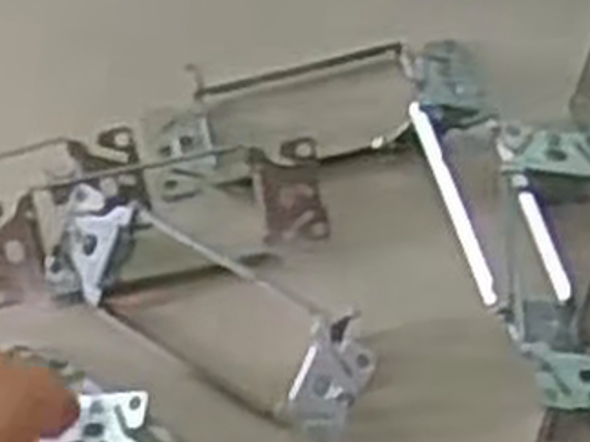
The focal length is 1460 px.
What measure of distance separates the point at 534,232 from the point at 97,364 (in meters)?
0.14

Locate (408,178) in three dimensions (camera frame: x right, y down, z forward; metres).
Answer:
(0.035, -0.013, 0.456)

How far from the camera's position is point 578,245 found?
0.44 m

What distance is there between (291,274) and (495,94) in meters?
0.09

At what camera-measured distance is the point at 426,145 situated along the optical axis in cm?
44.0

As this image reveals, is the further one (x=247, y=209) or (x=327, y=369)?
(x=247, y=209)

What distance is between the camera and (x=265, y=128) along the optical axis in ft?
1.53

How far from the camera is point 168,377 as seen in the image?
432 millimetres

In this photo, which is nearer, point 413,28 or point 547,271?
point 547,271

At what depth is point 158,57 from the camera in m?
0.48

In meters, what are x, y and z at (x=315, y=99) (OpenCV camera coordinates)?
(0.006, -0.039, 0.471)

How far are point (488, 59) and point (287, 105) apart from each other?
68 mm

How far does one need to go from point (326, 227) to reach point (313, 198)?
10 mm

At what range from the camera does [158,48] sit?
485 millimetres

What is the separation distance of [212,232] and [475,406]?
3.79 inches

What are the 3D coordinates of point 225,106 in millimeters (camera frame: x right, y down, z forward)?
(-23, -37, 473)

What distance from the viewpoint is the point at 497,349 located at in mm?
430

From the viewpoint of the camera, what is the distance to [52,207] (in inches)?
17.47

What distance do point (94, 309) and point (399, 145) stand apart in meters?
0.11

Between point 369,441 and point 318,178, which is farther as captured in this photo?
point 318,178

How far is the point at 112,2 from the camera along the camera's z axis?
1.617 feet
